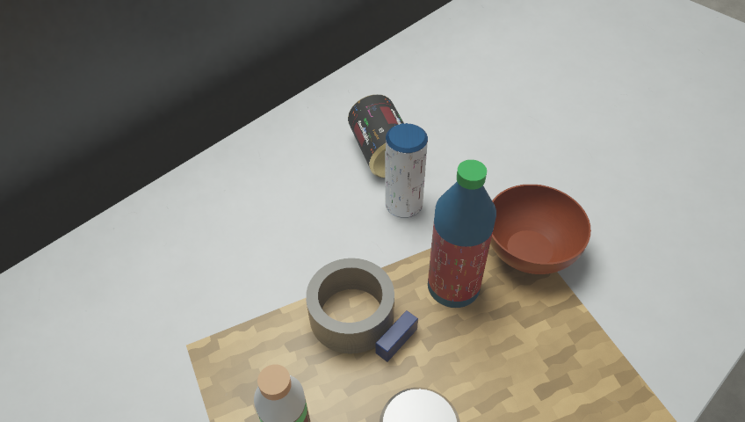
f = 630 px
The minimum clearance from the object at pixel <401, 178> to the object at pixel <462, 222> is 0.088 meters.
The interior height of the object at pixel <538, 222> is 0.055 meters.
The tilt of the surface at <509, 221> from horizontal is 42°.
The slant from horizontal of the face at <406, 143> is 1°.
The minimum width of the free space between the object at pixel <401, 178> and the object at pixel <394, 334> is 0.160 meters.
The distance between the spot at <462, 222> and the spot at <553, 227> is 0.234 meters.
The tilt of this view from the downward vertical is 40°.
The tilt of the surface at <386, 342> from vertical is 89°.
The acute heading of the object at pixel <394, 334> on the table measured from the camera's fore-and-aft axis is 41°.
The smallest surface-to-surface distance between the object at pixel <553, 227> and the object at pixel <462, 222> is 0.021 meters.
